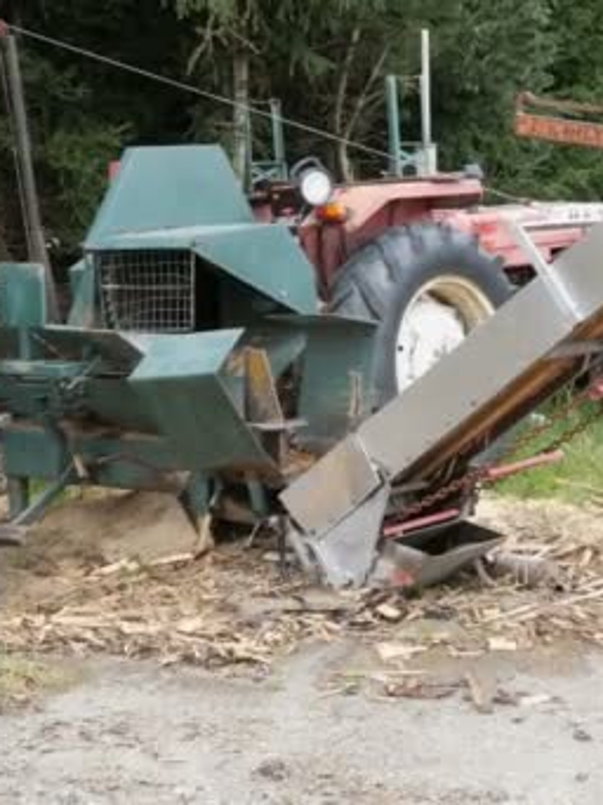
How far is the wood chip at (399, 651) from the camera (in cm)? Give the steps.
Opposite edges: (374, 652), (426, 649)
Actual size ≈ 17.3 cm
Apparent size = √((426 - 374)² + (652 - 649)²) = 52 px
Focal length ≈ 1580 px
Depth = focal length · actual size / apparent size = 1580 · 17.3 / 52 = 525.7 cm
